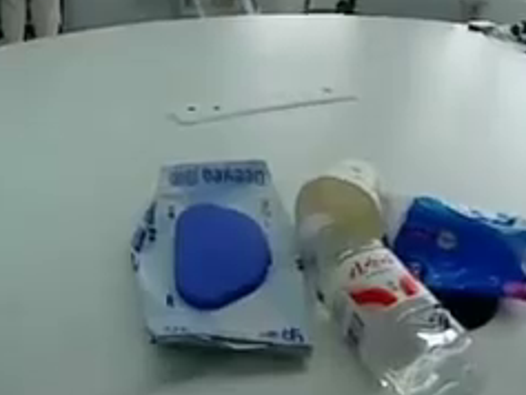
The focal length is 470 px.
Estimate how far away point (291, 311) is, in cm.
32.2
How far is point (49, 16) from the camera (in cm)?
210.9
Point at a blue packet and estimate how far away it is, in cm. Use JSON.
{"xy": [464, 249], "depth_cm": 37.2}
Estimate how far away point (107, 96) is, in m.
0.594
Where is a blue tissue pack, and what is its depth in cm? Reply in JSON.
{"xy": [211, 242], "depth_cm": 35.7}
